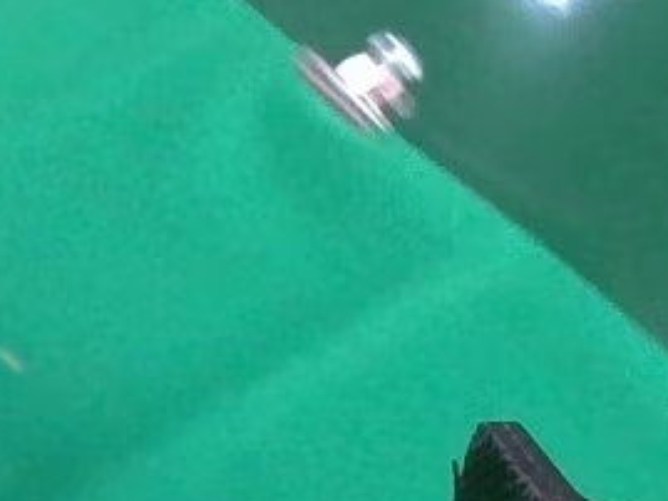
What is the distance between the camera and the spot at (175, 311)? I need it in millimetres. 446 millimetres
What depth would a depth sensor at the camera report for the spot at (334, 296)? I need it in millimetres. 460 millimetres
How far are the spot at (480, 375) and the spot at (237, 393) from each other? I need it in millimetres. 92 millimetres
Between the spot at (334, 296) and the spot at (257, 497), what's the distance? I need it in millimetres. 98 millimetres
How far away does the spot at (480, 375) sit from the point where this was shot? I need it in millimetres. 438 millimetres
Using depth, how far is the spot at (175, 311) from the spot at (157, 465)? I need it in millimetres. 69 millimetres
Depth reading at the spot at (157, 465)? I need it in millimetres. 406 millimetres
please estimate depth for the spot at (286, 412)
I need it in millimetres. 420 millimetres
